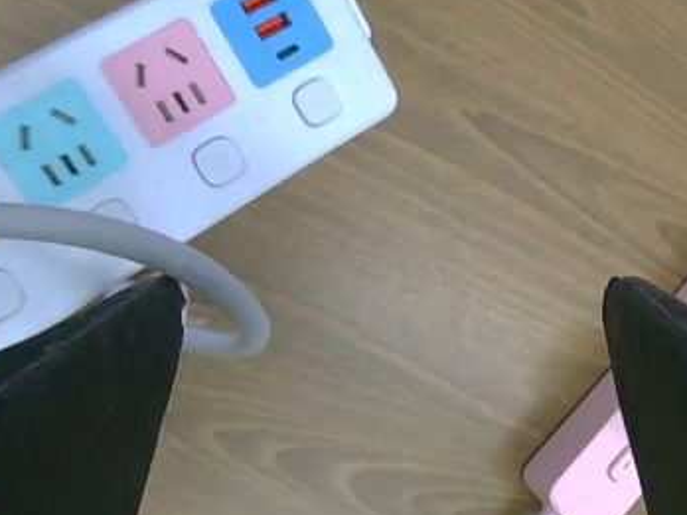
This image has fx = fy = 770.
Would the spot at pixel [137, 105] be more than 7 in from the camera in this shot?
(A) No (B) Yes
(B) Yes

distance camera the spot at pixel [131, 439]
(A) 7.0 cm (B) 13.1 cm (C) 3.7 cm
(B) 13.1 cm

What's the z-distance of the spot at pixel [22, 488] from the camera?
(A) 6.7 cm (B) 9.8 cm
(B) 9.8 cm

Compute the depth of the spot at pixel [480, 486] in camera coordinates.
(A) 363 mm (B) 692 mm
(A) 363 mm

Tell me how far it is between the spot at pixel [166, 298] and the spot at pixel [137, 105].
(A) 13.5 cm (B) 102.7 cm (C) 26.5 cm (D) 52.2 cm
(A) 13.5 cm

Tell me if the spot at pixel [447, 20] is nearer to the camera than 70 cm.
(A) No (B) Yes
(B) Yes

